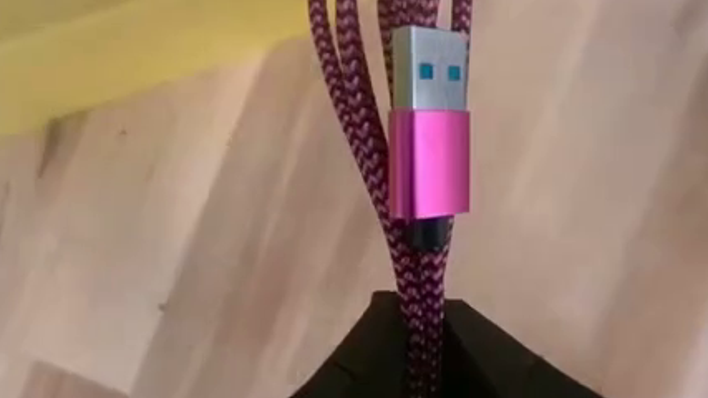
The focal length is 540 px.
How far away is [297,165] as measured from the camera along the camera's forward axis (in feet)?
0.578

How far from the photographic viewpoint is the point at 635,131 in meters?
0.176

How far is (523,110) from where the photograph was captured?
0.177 m

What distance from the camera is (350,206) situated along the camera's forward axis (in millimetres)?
176

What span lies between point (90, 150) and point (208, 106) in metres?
0.040

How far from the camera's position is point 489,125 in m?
0.177

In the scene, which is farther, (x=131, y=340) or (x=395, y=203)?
(x=131, y=340)

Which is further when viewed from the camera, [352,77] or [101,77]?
[101,77]

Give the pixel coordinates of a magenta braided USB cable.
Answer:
[413, 121]

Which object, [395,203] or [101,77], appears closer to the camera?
[395,203]

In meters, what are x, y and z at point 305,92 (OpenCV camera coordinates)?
(-0.015, -0.034, 0.177)

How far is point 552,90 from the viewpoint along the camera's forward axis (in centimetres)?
17.7

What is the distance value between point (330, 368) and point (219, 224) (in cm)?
11.2

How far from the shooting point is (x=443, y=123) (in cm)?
8.4

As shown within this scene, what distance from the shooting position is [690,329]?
0.175m

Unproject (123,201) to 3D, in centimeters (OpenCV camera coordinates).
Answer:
(-7.4, 0.1, 17.6)

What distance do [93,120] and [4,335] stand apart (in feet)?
0.247
